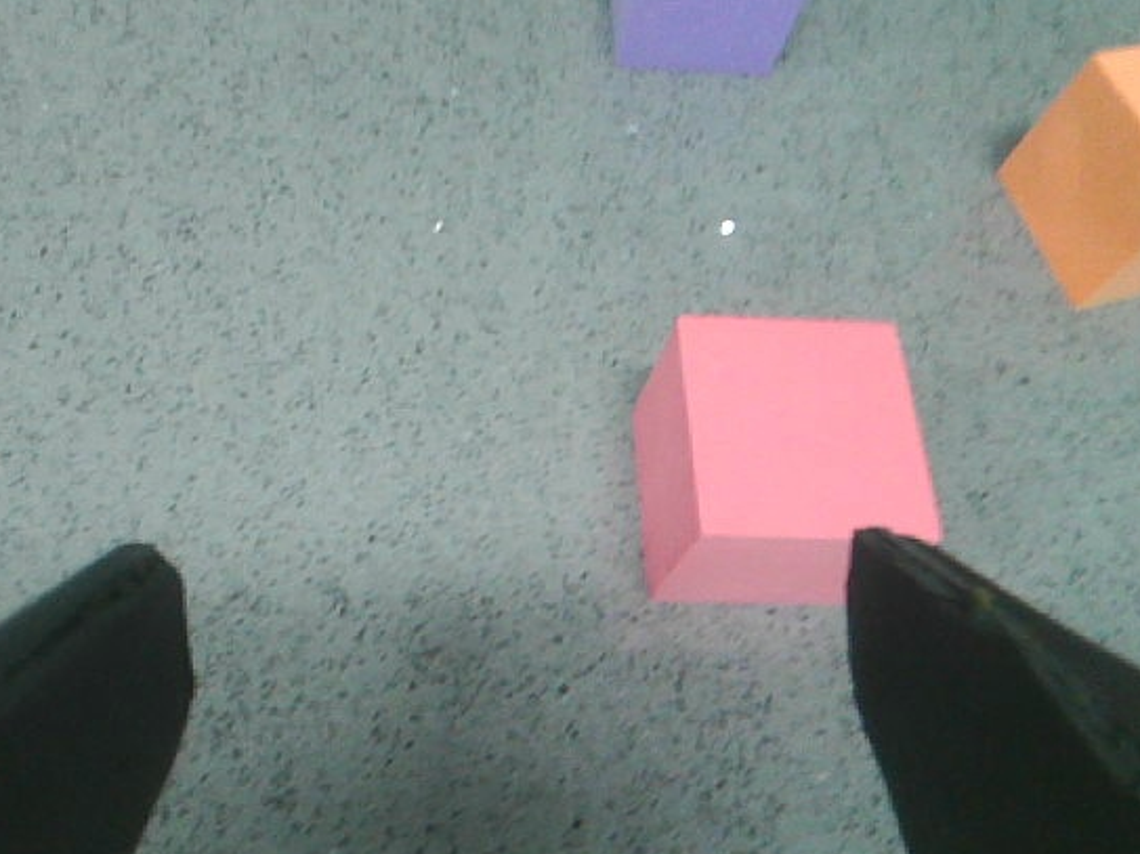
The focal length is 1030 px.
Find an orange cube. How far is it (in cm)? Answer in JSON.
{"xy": [1092, 177], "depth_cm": 34.1}
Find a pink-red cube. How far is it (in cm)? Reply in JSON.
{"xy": [775, 427], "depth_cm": 25.7}
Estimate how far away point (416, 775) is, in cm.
26.9
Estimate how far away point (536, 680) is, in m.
0.282
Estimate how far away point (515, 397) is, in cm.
32.1
